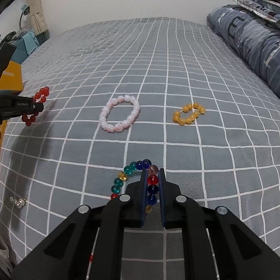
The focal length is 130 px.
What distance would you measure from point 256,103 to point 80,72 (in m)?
0.472

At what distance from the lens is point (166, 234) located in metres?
0.115

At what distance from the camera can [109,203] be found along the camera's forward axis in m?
0.068

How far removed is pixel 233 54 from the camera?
44.5 centimetres

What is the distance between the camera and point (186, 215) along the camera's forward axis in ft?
0.188

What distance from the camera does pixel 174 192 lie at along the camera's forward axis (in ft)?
0.260

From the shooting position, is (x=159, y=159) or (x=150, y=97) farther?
(x=150, y=97)

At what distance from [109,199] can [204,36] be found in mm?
863

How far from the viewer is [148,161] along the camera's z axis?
0.133 metres

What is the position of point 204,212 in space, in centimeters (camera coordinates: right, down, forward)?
(3.6, 4.2, 6.1)

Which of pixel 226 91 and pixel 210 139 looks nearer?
pixel 210 139

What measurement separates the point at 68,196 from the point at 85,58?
460mm

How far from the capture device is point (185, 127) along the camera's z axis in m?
0.186

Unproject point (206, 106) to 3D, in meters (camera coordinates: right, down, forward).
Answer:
(0.118, -0.061, 0.211)

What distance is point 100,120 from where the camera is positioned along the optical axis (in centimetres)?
19.2

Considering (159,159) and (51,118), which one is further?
(51,118)
